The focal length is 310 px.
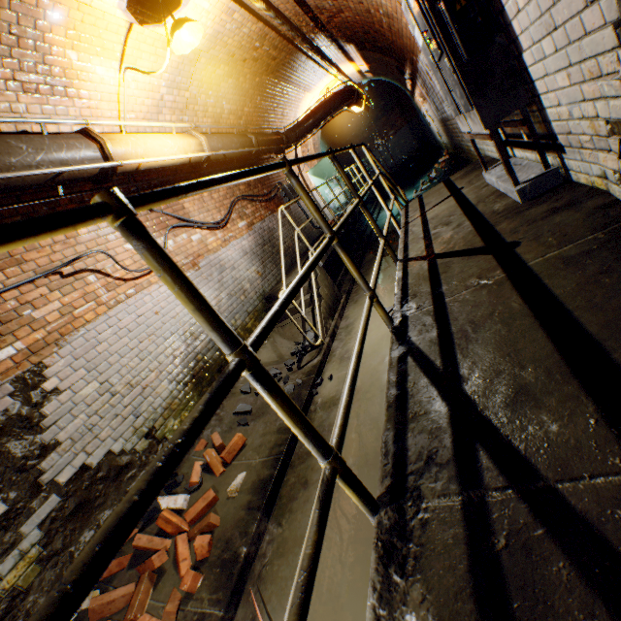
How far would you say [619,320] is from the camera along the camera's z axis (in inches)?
43.3

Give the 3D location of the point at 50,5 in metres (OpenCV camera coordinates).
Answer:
(-2.45, -2.88, 2.93)

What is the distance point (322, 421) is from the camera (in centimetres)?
345

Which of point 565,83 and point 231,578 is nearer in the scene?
point 565,83

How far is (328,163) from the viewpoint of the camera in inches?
491

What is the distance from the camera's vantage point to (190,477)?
11.3 ft

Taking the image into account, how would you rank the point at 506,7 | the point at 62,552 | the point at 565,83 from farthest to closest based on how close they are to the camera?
the point at 62,552, the point at 506,7, the point at 565,83

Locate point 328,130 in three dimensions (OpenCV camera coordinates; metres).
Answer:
(1.04, -10.39, 17.92)

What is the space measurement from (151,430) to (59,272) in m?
2.11

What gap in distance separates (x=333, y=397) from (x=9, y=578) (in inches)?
122

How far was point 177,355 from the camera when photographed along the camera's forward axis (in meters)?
4.38

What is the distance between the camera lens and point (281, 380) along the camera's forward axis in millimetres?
4570

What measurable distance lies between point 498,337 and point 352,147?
10.8ft

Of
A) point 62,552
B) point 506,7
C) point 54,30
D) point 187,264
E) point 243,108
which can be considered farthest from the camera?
point 243,108

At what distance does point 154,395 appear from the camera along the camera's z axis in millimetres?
3893

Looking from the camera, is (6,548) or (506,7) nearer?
(506,7)

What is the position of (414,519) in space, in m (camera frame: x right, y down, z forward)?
(0.32, 0.65, 0.97)

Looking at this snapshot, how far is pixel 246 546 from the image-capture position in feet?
8.13

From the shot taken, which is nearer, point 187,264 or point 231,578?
point 231,578

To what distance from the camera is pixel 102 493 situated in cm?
307

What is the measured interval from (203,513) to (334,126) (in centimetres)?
1959

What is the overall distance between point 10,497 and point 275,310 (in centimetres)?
320

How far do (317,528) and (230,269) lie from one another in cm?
568
